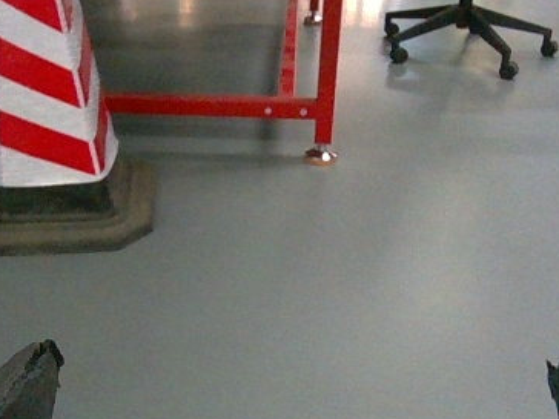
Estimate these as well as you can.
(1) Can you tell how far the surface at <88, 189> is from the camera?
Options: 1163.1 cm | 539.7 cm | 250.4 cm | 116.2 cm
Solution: 116.2 cm
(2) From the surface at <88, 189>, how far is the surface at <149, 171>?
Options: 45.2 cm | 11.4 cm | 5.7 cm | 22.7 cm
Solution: 22.7 cm
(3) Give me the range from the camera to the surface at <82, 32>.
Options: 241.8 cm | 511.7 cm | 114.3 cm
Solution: 114.3 cm
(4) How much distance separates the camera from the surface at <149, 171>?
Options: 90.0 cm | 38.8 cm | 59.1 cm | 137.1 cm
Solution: 137.1 cm
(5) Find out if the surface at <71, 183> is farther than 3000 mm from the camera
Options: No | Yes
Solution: No
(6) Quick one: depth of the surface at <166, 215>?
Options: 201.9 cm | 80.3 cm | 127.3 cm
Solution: 127.3 cm
